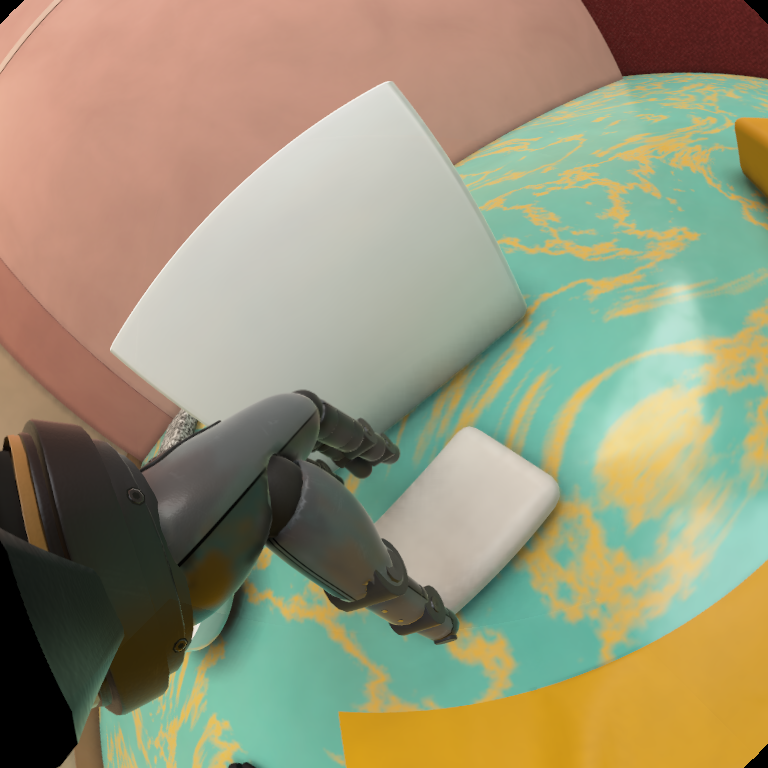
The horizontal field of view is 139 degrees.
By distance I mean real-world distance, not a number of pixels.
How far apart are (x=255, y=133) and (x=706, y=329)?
3.422 ft

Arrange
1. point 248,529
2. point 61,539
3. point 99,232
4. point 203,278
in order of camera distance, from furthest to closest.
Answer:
point 99,232 > point 203,278 > point 248,529 > point 61,539

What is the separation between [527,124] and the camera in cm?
79.1

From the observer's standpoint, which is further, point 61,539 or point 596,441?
point 596,441

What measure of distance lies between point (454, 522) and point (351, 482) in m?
0.14

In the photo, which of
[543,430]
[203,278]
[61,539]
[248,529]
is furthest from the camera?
[543,430]

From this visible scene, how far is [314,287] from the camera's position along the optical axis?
21.3cm

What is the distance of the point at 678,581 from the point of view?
0.301 ft

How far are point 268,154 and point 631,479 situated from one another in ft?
3.38

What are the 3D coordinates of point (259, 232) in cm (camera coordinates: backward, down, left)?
(-18.2, -10.0, 8.2)

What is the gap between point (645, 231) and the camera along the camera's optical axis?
0.24 m

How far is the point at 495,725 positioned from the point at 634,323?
300mm

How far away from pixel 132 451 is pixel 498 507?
1.44 m

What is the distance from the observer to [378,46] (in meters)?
0.58

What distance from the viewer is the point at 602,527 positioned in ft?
0.47

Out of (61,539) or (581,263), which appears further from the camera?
(581,263)

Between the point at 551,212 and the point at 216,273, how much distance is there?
1.419 ft

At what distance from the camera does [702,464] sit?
0.12 m

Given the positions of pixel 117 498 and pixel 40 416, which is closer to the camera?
pixel 117 498

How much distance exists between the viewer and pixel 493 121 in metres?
0.80

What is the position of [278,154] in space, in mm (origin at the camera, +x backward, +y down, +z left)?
(-158, -146, 67)

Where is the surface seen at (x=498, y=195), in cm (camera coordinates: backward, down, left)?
(-50.3, -35.9, -21.8)

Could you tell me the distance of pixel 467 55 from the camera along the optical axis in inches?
25.04
